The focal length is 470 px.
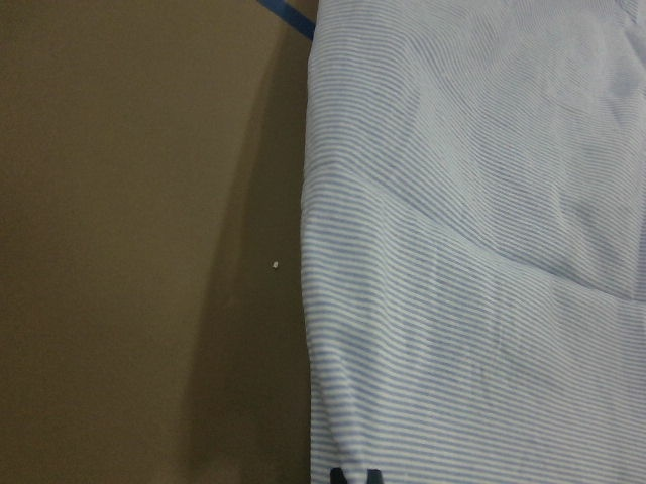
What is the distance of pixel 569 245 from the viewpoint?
254 mm

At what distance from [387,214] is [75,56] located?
131 millimetres

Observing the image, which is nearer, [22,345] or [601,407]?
[22,345]

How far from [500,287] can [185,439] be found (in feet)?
0.490

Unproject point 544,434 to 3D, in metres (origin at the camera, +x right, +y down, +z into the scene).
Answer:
(0.101, 0.087, 0.215)

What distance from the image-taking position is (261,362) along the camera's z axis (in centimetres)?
17.8

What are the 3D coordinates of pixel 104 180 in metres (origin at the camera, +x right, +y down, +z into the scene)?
(-0.078, -0.023, 0.167)

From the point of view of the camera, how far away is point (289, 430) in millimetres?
176

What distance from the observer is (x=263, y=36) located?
0.214 m

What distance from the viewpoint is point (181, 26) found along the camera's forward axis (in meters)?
0.196

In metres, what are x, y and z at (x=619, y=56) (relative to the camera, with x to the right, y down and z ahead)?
(0.221, -0.141, 0.350)

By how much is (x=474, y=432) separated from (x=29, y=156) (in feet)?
0.656

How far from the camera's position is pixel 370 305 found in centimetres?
16.7

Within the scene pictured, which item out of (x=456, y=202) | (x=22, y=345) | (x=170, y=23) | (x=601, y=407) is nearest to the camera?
(x=22, y=345)

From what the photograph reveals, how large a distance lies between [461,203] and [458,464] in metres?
0.112

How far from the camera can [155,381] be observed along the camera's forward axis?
0.525 feet

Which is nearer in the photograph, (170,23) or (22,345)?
(22,345)

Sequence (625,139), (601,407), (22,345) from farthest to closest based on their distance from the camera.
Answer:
(625,139)
(601,407)
(22,345)

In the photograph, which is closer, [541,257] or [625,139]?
[541,257]

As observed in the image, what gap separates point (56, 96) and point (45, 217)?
4.5 cm

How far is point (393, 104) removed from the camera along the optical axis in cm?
20.1

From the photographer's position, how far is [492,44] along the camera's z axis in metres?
0.271
